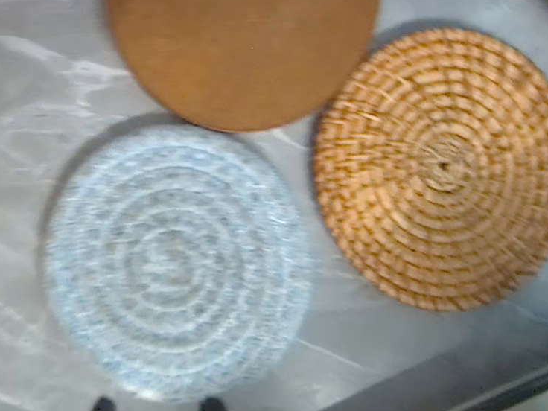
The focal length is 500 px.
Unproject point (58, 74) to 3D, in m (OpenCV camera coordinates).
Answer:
(-0.087, -0.049, 0.186)

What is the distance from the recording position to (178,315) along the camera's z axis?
0.209 metres

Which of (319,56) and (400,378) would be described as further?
(400,378)

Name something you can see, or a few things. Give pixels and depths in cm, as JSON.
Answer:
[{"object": "rattan round", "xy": [444, 168], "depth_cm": 22.7}, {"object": "grey woven round", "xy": [176, 261], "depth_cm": 20.6}]

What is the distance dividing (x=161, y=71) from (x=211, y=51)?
0.022 metres

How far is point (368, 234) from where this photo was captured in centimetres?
22.1

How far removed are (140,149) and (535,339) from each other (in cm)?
18.2

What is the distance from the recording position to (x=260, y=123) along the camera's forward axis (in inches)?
8.01

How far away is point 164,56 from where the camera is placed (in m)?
0.188

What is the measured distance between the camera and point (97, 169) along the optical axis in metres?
0.190

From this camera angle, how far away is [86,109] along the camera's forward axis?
191 mm

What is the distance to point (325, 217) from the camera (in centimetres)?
21.5

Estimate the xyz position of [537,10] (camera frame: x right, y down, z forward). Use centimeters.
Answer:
(10.7, -7.8, 23.4)

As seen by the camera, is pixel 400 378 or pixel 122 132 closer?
pixel 122 132

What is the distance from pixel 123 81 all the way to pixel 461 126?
0.457 ft

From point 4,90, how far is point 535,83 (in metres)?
0.218

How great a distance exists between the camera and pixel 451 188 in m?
0.228

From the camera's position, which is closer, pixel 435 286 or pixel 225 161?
pixel 225 161
